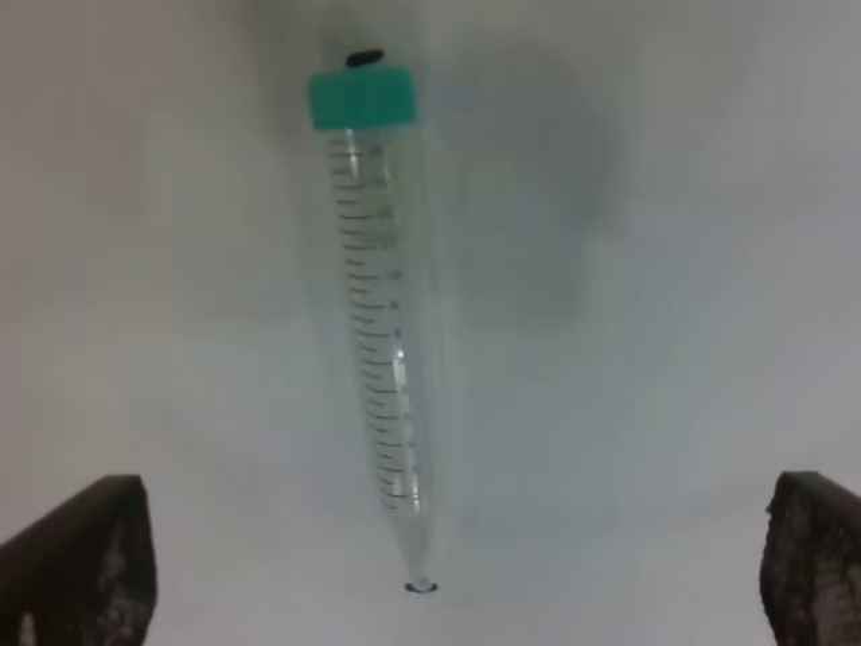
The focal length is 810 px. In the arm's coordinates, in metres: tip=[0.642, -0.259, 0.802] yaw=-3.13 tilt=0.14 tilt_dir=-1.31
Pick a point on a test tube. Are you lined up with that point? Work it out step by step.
Test tube: pixel (380, 310)
Spot straight below the gripper: (457, 368)
Offset right in the picture ≈ -0.019 m
Offset up in the picture ≈ 0.015 m
Picture right, in the arm's axes = (cos(yaw), sin(yaw)) = (cos(-3.13), sin(-3.13)) = (-1.000, -0.012)
Picture up, in the arm's axes = (-sin(yaw), cos(yaw)) = (0.012, -1.000)
Move = offset right × picture right + offset up × picture up = -0.019 × (-1.000, -0.012) + 0.015 × (0.012, -1.000) = (0.019, -0.015) m
Target = tip + move = (0.642, -0.259) + (0.019, -0.015) = (0.661, -0.274) m
Length of the move = √(0.019² + (-0.015)²) = 0.024 m
Lined up (within 0.02 m)? 0.024 ≥ 0.02, so no
